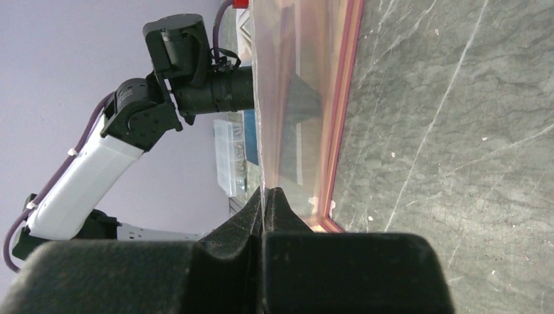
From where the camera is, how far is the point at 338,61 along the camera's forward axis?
0.365 meters

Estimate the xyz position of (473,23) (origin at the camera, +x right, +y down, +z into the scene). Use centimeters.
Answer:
(16.1, -11.1, 23.6)

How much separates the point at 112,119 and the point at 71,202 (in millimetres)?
135

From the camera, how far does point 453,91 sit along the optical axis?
256 millimetres

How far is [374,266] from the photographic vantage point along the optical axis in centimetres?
3.1

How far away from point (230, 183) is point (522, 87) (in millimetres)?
660

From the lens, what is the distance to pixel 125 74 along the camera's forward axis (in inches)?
29.15

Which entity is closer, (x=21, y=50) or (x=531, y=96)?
(x=531, y=96)

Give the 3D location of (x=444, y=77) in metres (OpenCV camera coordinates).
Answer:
(0.152, -0.073, 0.263)

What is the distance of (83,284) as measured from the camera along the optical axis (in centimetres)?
3.0

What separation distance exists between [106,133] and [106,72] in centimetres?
49.7

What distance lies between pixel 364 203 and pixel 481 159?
6.27 inches

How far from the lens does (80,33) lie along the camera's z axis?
0.682 m

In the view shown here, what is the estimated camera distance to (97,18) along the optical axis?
0.695 metres

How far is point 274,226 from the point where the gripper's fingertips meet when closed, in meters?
0.061

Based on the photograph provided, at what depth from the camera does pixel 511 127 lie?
0.722 feet

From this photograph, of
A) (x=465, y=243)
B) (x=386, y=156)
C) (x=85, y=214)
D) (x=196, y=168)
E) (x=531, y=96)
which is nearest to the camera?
(x=531, y=96)

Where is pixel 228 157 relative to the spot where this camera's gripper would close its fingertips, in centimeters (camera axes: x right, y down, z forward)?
(-13.9, -1.3, 61.5)

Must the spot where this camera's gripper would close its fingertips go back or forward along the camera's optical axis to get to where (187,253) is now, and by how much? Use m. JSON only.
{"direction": "back", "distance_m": 0.117}

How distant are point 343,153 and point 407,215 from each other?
0.403 feet

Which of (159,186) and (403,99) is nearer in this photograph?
(403,99)

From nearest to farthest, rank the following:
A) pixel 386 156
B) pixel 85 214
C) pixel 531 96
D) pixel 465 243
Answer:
pixel 531 96 → pixel 465 243 → pixel 386 156 → pixel 85 214

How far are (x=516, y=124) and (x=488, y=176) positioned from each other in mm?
48

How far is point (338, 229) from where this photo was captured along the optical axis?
1.400 feet

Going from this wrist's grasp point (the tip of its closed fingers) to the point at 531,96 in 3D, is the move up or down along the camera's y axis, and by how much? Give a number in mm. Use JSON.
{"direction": "up", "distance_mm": 62}

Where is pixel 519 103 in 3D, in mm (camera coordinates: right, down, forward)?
(181, -40, 214)

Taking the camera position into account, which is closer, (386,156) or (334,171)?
(386,156)
